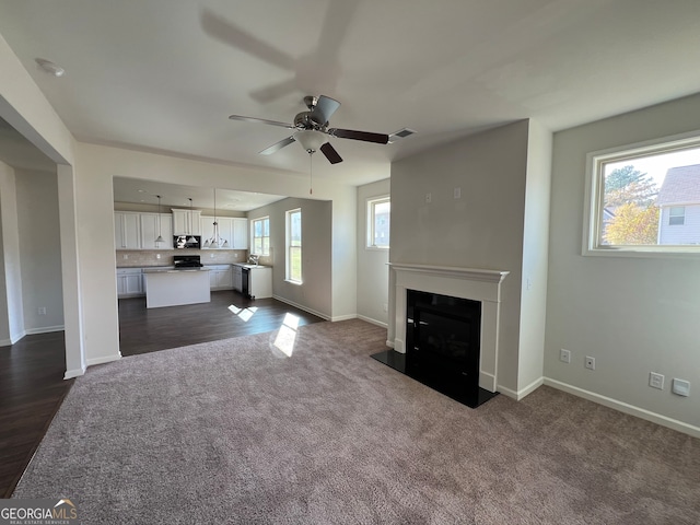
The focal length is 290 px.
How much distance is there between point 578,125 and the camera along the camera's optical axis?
8.96 feet

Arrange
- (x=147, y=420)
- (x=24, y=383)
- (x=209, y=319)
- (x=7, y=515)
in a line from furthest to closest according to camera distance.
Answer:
1. (x=209, y=319)
2. (x=24, y=383)
3. (x=147, y=420)
4. (x=7, y=515)

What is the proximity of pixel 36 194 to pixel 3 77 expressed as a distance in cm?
419

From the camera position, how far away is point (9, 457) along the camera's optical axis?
1.96m

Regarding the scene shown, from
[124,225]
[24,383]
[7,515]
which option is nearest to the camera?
[7,515]

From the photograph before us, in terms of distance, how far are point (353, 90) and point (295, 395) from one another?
2728mm

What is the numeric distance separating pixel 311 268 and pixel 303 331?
1.67 meters

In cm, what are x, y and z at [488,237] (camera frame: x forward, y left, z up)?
(292, -141, 25)

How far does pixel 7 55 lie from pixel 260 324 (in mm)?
4308

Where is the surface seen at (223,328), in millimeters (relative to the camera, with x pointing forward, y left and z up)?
(4980, 2202, -1153)

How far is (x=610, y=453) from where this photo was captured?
2037 mm

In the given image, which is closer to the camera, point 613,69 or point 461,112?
point 613,69

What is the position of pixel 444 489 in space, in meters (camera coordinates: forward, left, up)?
(1.72, -0.57, -1.37)

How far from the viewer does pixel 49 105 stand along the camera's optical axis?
2.38 meters

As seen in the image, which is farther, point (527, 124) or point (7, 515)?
point (527, 124)

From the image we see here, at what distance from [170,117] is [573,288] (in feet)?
13.8

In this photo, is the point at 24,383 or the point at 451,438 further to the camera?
the point at 24,383

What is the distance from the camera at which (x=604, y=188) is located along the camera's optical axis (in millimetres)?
2682

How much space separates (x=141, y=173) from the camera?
3.60 metres

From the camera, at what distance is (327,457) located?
6.46 feet

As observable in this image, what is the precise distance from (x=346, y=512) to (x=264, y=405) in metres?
1.29

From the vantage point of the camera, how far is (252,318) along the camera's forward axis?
18.6 feet

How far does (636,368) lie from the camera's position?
8.20 feet
